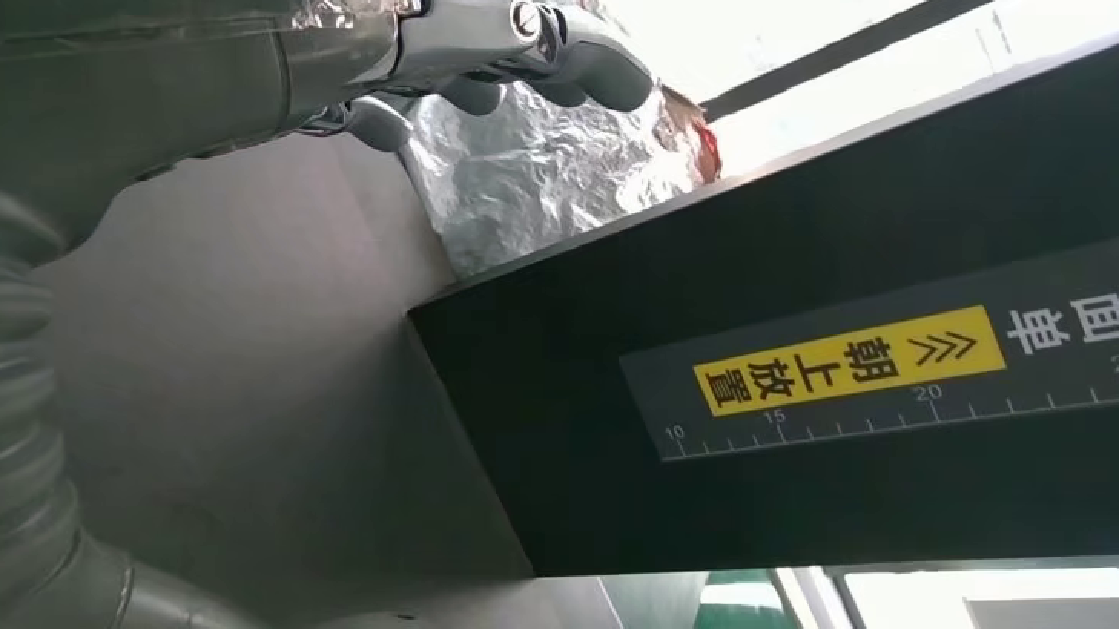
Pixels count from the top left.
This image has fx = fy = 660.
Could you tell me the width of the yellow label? 0.8 in
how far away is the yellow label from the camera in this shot 8.1 in
